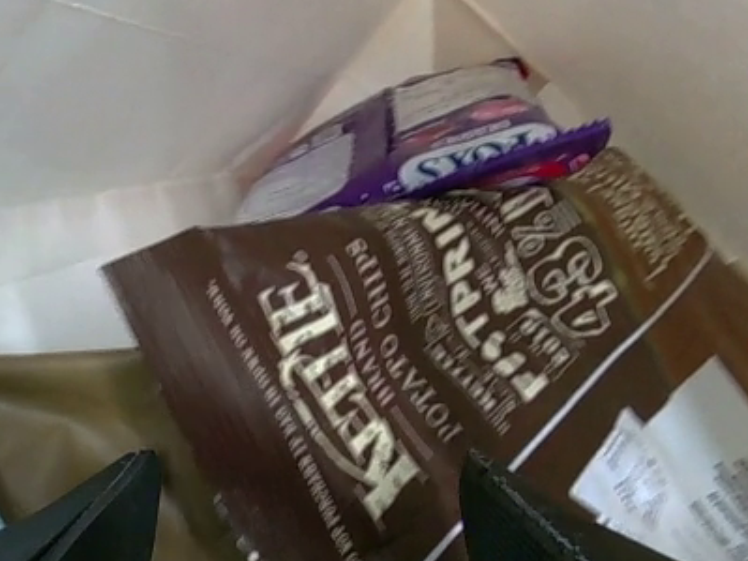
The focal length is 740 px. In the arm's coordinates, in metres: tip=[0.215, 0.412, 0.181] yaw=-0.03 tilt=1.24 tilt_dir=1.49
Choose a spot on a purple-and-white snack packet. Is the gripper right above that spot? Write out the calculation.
Purple-and-white snack packet: pixel (465, 126)
Going straight down, the gripper lands at: (304, 453)
Error right in the image ≈ 0.058 m
Error up in the image ≈ 0.121 m
Image right, in the arm's axes = (cos(yaw), sin(yaw)) = (cos(-0.03), sin(-0.03)) = (1.000, -0.030)
Image up, in the arm's axes = (-sin(yaw), cos(yaw)) = (0.030, 1.000)
Move = error right × image right + error up × image up = 0.058 × (1.000, -0.030) + 0.121 × (0.030, 1.000) = (0.062, 0.119) m
Goal = tip + move = (0.215, 0.412) + (0.062, 0.119) = (0.277, 0.531) m
Length of the move = √(0.062² + 0.119²) = 0.134 m
Lined up (within 0.02 m)? 0.134 ≥ 0.02, so no
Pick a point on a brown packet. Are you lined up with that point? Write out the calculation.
Brown packet: pixel (555, 329)
Going straight down, the gripper lands at: (304, 453)
Error right in the image ≈ 0.069 m
Error up in the image ≈ 0.040 m
Image right, in the arm's axes = (cos(yaw), sin(yaw)) = (cos(-0.03), sin(-0.03)) = (1.000, -0.030)
Image up, in the arm's axes = (-sin(yaw), cos(yaw)) = (0.030, 1.000)
Move = error right × image right + error up × image up = 0.069 × (1.000, -0.030) + 0.040 × (0.030, 1.000) = (0.070, 0.038) m
Goal = tip + move = (0.215, 0.412) + (0.070, 0.038) = (0.285, 0.450) m
Length of the move = √(0.070² + 0.038²) = 0.080 m
Lined up (within 0.02 m)? 0.080 ≥ 0.02, so no
